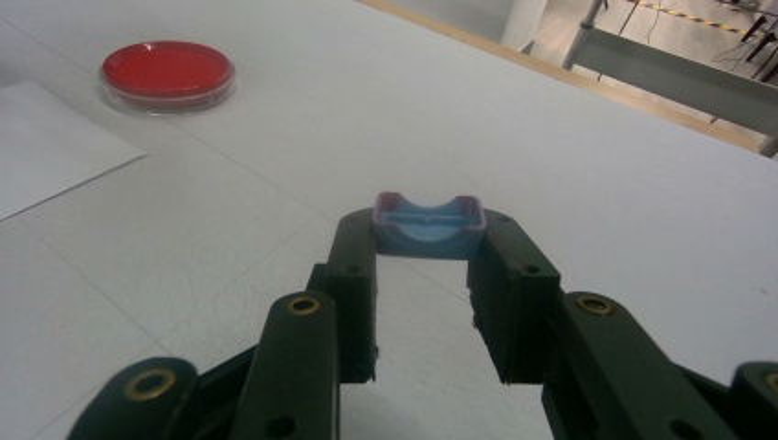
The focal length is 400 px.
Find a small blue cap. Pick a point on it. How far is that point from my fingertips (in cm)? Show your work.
Where the fingertips would meet: pixel (419, 242), depth ≈ 11.2 cm
Small blue cap: pixel (426, 224), depth ≈ 8.4 cm
Forward = object depth − fingertip depth = 8.4 − 11.2 = -2.8 cm
Right of the fingertips ≈ -0.1 cm
Down from the fingertips ≈ -0.5 cm
Distance = √(forward² + right² + down²) = √((-2.8)² + (-0.1)² + (-0.5)²) = 2.8 cm
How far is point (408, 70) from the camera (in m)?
0.344
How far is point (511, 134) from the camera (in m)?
0.293
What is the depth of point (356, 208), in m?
0.213
